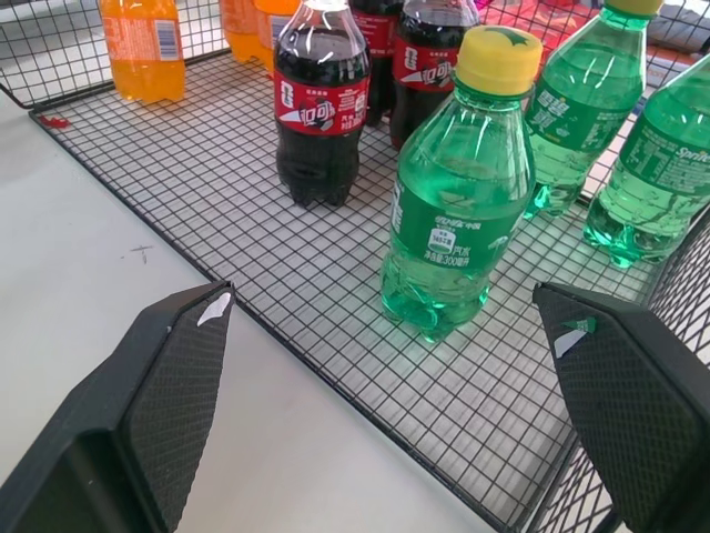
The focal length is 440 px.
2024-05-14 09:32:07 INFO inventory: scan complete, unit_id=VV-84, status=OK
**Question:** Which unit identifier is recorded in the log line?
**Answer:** The unit identifier recorded in the log line is VV-84.

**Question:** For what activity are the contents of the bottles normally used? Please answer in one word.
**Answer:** Drinking

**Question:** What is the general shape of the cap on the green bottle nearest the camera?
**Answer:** A short cylinder

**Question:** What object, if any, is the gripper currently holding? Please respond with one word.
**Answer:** Nothing

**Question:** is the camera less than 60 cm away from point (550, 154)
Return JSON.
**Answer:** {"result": true}

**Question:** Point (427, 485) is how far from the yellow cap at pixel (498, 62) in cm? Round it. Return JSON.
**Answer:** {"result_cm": 19}

